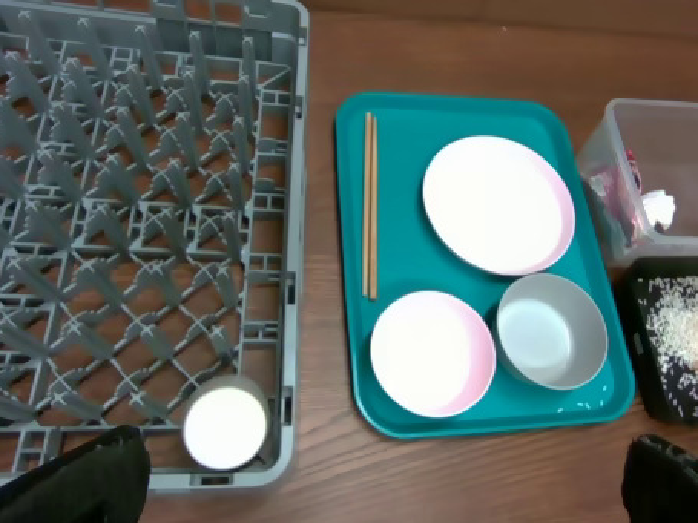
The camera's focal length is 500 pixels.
[INFO] the small white cup seen at (227, 427) distance from lens: 0.35m
[INFO] estimated width of the small white cup seen at (227, 427): 0.06m
